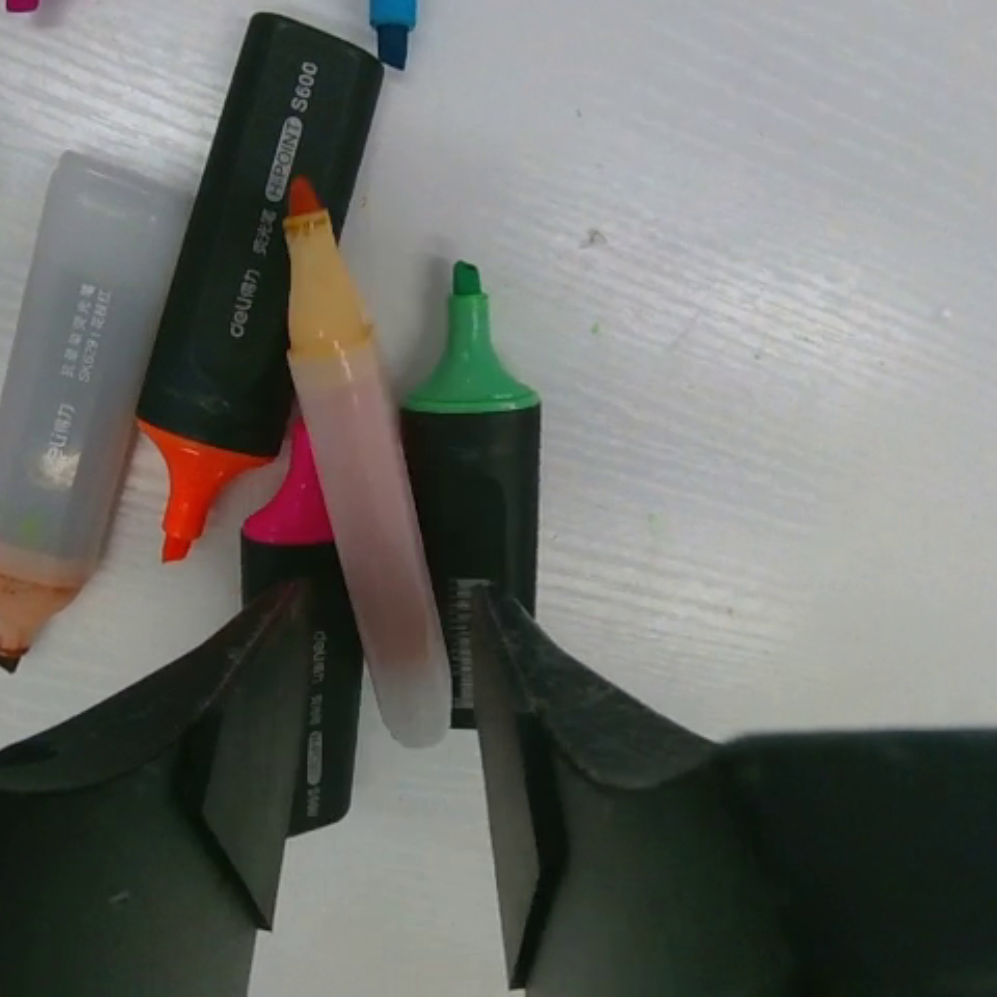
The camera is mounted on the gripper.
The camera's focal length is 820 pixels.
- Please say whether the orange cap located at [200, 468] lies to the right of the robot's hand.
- no
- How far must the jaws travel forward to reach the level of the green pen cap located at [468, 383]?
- roughly 0.033m
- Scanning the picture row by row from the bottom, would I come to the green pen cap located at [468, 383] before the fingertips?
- no
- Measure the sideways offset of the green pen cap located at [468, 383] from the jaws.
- right: 0.015m
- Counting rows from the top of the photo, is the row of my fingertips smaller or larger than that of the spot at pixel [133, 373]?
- larger
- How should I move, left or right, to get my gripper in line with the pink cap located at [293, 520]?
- left
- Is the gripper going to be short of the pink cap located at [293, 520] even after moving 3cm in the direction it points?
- no
